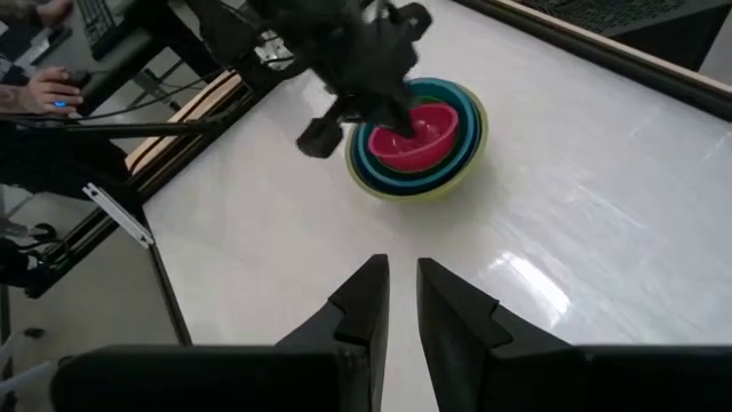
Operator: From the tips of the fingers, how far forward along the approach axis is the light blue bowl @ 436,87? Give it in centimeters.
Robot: 43.0 cm
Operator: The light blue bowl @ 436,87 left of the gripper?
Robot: no
